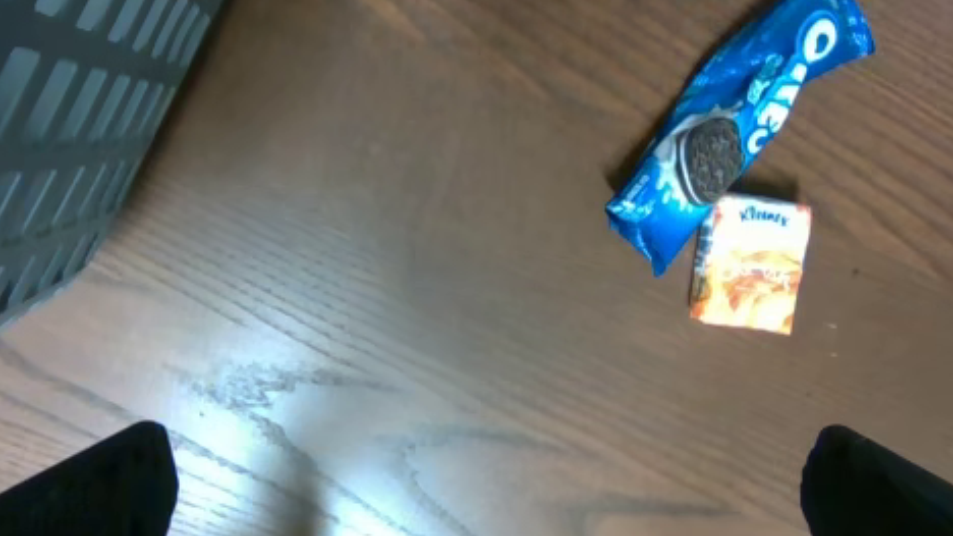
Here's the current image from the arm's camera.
TCP delta to the packet @ x=809, y=39 (millimeters; count left and up and forward as positive):
[-167, +10, +276]
